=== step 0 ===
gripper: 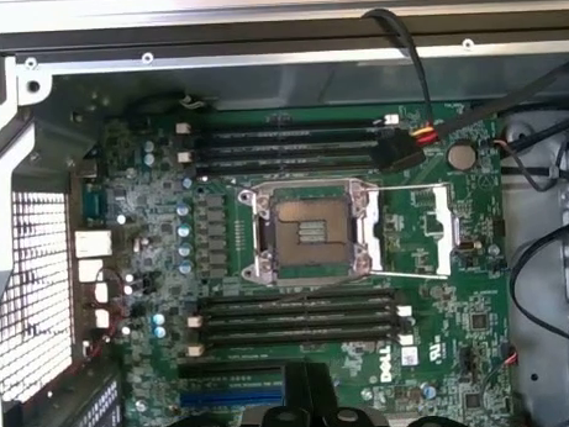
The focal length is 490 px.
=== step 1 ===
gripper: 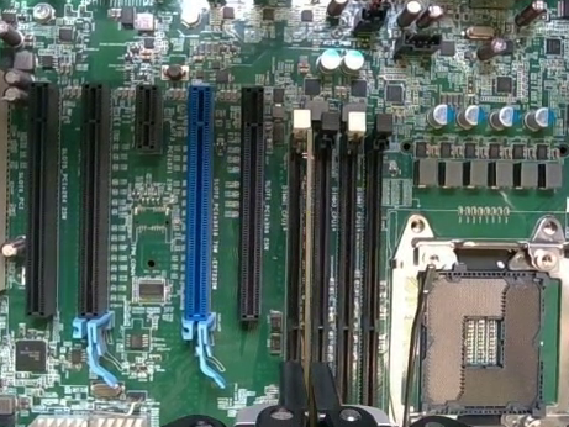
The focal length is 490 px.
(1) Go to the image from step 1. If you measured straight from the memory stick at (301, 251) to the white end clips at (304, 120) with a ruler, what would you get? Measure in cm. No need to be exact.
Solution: 5
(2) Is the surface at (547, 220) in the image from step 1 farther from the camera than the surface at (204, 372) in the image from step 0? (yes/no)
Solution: no
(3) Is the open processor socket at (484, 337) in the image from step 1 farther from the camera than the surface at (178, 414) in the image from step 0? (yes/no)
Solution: no
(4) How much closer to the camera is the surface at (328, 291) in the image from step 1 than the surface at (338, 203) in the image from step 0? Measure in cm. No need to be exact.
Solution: 16
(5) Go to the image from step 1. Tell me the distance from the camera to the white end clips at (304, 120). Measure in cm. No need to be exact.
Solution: 18
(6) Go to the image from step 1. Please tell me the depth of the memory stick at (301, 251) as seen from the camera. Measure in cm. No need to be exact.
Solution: 20
